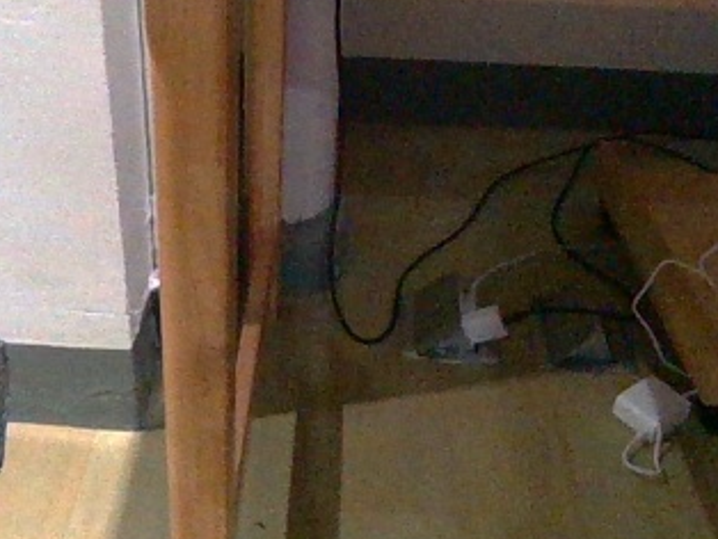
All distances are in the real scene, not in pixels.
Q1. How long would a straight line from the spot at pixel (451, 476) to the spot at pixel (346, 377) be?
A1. Looks like 179 mm.

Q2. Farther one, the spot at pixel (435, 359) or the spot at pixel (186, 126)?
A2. The more distant is the spot at pixel (435, 359).

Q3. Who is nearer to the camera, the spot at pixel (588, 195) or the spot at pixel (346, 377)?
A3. the spot at pixel (346, 377)

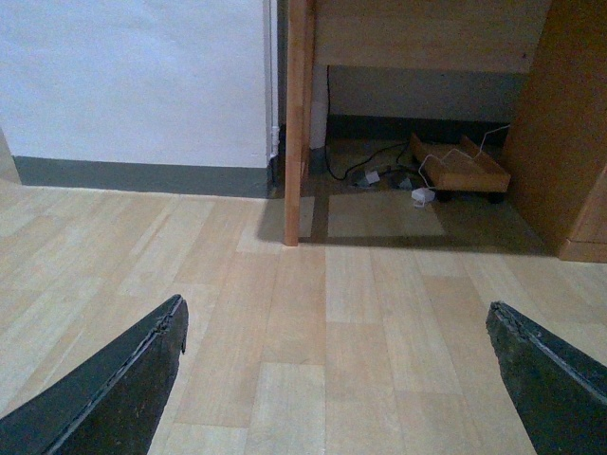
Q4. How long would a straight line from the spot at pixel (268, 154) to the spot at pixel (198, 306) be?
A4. Looks like 527 mm.

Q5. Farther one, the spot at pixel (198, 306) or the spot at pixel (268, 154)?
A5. The more distant is the spot at pixel (268, 154).

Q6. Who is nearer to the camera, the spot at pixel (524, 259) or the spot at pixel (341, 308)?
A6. the spot at pixel (341, 308)

